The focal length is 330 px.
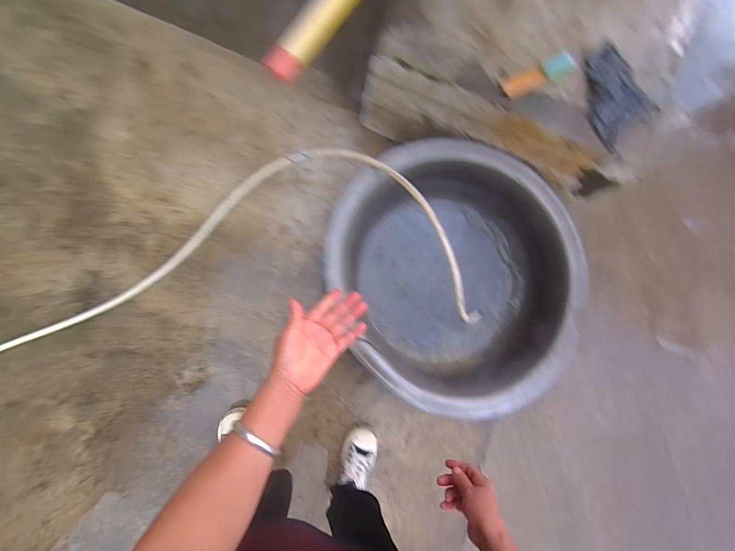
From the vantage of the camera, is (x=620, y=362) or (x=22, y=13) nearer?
(x=22, y=13)

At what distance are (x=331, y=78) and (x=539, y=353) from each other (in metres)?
1.14

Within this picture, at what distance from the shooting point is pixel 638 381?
1.26 m

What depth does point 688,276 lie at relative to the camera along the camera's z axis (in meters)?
1.46

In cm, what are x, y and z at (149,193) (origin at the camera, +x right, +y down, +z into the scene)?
(-67.6, -25.6, 103.0)

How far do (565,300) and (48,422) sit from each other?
1.55 m

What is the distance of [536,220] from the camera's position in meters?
1.07

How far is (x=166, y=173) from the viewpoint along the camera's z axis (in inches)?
41.07

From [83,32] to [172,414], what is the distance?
3.952ft

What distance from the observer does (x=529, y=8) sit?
891 mm

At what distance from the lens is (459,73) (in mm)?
845

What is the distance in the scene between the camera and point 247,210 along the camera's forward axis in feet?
3.50

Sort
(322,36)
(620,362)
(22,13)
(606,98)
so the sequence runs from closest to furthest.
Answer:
(322,36) < (606,98) < (22,13) < (620,362)

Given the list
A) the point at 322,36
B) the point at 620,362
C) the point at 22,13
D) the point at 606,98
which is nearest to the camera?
the point at 322,36

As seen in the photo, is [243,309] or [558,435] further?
[558,435]

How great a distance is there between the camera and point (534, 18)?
2.912 ft

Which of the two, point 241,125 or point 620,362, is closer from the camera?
point 241,125

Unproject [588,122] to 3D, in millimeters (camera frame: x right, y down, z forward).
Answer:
(589, -406, 882)

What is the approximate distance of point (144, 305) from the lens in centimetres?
99.2

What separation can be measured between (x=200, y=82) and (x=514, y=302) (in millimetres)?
1295

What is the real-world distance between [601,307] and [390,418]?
938 millimetres

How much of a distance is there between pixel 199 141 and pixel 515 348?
1.19m

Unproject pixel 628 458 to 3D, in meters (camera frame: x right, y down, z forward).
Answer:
(0.950, 0.668, 1.207)
